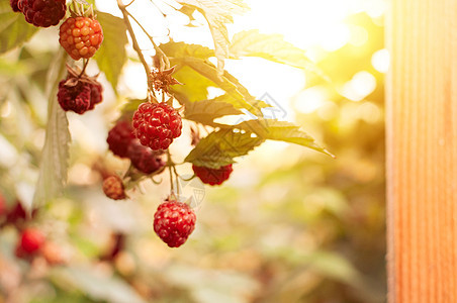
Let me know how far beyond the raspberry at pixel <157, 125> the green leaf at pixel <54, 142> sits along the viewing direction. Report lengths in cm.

by 7.4 cm

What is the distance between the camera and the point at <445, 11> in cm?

It's about 43.0 cm away.

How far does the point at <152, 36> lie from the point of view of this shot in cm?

Looks like 29.3 cm.

